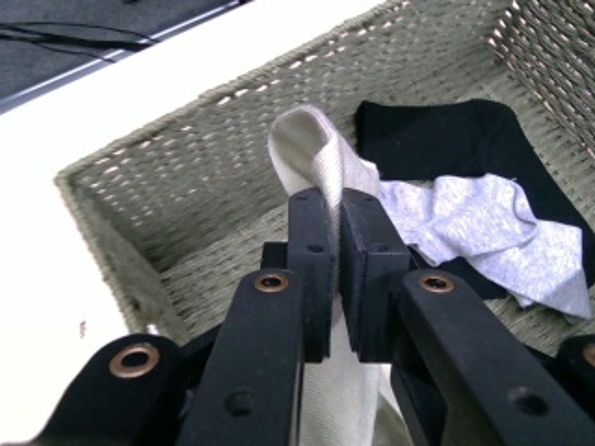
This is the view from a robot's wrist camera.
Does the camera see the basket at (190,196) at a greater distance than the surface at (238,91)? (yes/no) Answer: Yes
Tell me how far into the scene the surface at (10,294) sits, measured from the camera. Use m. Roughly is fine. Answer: 0.33 m
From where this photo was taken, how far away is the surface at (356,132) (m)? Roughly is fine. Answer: 0.36 m
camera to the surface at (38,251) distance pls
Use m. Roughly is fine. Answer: 0.34 m
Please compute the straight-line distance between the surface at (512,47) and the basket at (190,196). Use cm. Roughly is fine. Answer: 32 cm
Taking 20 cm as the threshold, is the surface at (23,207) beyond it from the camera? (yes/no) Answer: Yes
